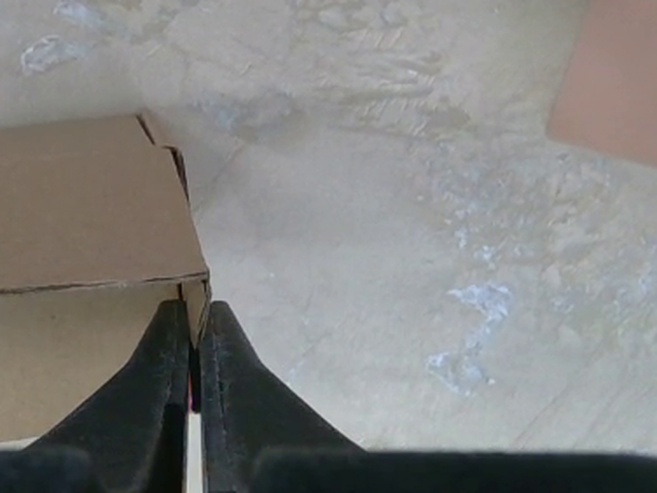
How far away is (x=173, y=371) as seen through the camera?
103mm

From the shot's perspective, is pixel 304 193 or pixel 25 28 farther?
pixel 304 193

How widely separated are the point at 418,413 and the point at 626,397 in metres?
0.11

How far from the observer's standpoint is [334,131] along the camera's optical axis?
349 millimetres

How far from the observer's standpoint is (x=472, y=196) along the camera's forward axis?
1.213 ft

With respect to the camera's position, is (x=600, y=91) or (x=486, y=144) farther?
(x=486, y=144)

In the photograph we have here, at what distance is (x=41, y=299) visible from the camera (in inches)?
5.73

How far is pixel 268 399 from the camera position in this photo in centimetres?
9.4

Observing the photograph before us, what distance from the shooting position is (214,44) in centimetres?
32.8

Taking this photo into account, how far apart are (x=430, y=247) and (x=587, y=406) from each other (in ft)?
0.40

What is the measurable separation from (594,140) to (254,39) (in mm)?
147

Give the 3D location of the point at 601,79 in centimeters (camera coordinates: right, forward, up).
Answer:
(11.0, 33.2, 6.9)

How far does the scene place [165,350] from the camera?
0.11 metres

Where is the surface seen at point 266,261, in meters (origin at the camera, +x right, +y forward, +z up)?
(-0.030, 0.358, -0.007)

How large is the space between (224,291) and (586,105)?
0.18 m

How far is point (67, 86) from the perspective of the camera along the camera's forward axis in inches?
12.56

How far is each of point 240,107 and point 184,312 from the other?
0.708 ft

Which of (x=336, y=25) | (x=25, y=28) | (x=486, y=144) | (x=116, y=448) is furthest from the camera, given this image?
(x=486, y=144)

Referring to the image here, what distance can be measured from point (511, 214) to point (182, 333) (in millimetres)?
278

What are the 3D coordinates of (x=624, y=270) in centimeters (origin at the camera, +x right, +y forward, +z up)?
(14.1, 39.5, -1.1)

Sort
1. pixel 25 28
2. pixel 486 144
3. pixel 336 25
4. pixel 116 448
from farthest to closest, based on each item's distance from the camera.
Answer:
pixel 486 144, pixel 336 25, pixel 25 28, pixel 116 448

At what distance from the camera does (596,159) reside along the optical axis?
1.239 feet

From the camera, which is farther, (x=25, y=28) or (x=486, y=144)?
(x=486, y=144)
